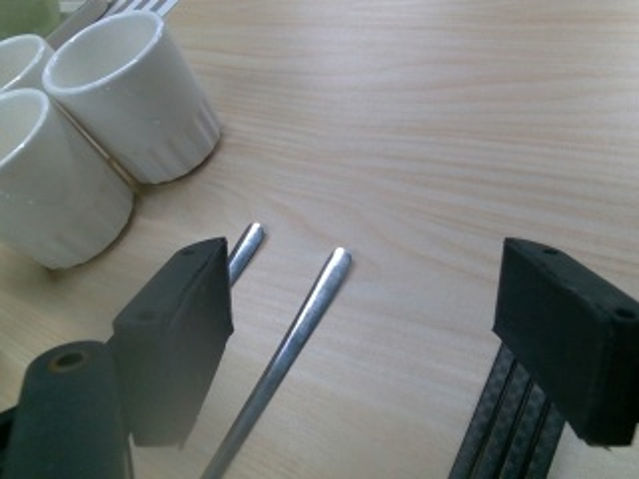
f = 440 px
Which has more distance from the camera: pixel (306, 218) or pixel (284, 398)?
pixel (306, 218)

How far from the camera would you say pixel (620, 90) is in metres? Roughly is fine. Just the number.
0.19

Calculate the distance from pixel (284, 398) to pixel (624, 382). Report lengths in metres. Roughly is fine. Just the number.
0.11

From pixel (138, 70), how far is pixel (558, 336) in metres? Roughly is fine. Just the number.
0.19

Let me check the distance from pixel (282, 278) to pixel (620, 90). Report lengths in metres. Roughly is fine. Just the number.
0.18

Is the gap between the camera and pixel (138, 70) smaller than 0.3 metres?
yep

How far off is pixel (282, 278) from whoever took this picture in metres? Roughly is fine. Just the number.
0.19

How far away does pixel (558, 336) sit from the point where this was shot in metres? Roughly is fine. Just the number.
0.08

